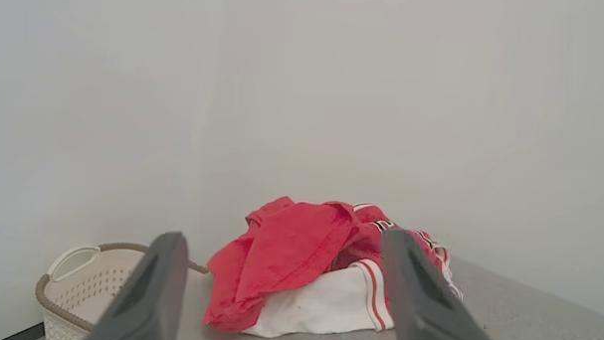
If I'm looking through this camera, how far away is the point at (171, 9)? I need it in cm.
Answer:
Estimated at 83.5cm.
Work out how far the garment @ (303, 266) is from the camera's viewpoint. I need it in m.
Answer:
Looks like 0.387m.
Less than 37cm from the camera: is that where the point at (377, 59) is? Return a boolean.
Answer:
false
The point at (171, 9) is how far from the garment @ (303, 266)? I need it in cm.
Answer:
My estimate is 61.5cm.
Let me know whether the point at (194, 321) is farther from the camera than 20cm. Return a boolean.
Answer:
true
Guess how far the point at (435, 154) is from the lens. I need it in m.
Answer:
0.765m, roughly.
